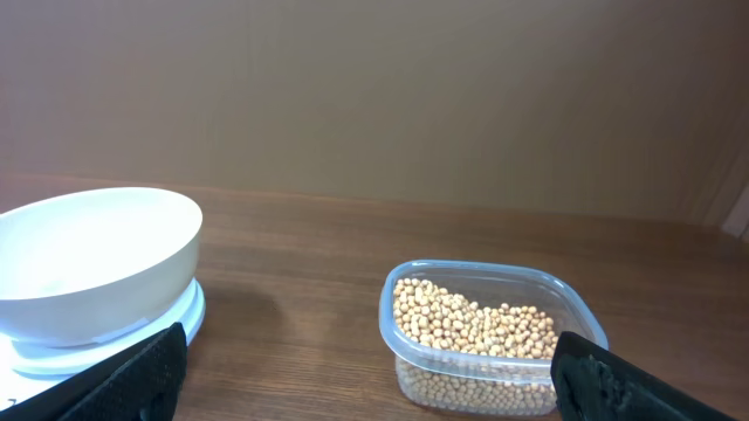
If someone accidentally deleted half the image and the white bowl at (100, 244) vanished, which half went, left or right?
Answer:
Left.
In photo terms, if a rope tied to the white kitchen scale at (38, 366) is pulled leftwards, does the white kitchen scale at (38, 366) move toward the centre or away from the centre?
Answer:
Away from the centre.
Suppose the image is cut in two down the middle and only the left piece is saved. Is the part of the white kitchen scale at (38, 366) in the saved piece?
Answer:
Yes.
To retreat from the white bowl at (100, 244), should a gripper at the image's centre head left or right in the picture?
Answer:
Right.
